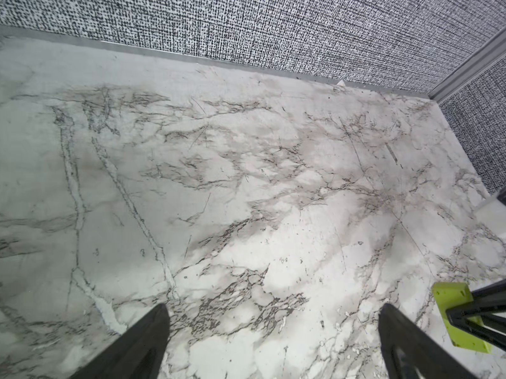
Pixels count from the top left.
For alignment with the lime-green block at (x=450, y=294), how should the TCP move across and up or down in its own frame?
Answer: To line the gripper up with the lime-green block at (x=450, y=294) in its own frame, it should move 7.4 inches to the right and 3.9 inches down.
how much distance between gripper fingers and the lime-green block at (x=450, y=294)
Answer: The fingertips are 9.1 inches from the lime-green block at (x=450, y=294).
